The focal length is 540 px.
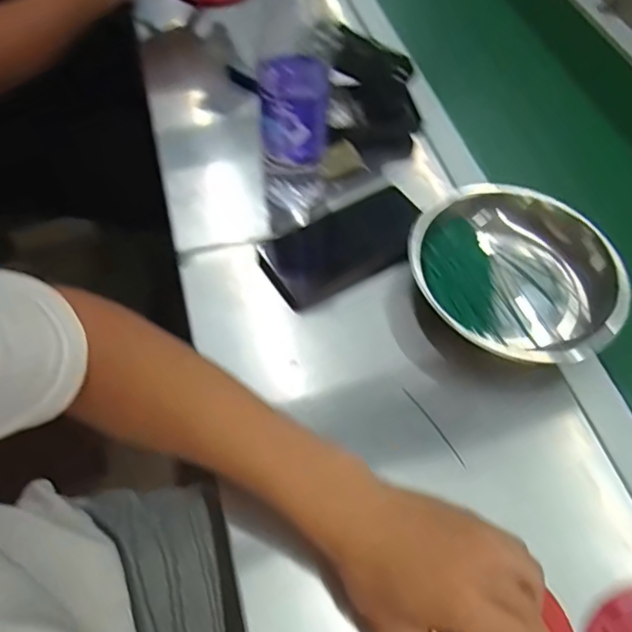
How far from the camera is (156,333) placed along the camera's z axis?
37.7 centimetres

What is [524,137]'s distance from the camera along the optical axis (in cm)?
126.5

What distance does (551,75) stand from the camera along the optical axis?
1156mm

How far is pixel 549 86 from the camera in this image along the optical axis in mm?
1190

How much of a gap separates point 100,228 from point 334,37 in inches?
21.70

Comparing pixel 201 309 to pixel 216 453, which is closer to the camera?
pixel 216 453

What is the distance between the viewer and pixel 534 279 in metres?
0.519

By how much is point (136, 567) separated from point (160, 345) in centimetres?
23.0

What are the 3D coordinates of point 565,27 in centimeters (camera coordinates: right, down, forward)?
(49.0, -56.7, 106.1)

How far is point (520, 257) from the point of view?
0.532m

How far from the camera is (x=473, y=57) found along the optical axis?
1.278 meters

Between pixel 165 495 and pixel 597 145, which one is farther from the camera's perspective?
pixel 597 145

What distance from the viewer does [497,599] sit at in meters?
0.290

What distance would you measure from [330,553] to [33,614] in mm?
212

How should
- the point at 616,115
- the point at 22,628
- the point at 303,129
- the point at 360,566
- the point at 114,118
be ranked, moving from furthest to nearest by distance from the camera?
1. the point at 616,115
2. the point at 114,118
3. the point at 303,129
4. the point at 22,628
5. the point at 360,566

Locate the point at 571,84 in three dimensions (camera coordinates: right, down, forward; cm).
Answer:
(52.4, -47.6, 110.6)

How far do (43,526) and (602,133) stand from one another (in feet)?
3.766

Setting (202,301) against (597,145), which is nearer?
(202,301)

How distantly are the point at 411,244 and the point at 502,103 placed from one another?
94.1cm

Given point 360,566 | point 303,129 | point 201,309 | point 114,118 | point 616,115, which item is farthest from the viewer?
point 616,115

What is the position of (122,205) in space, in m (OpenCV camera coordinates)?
(-0.314, -0.179, 0.879)

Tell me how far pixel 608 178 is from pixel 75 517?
1.105 meters

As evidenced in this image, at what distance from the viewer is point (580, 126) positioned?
3.659 ft
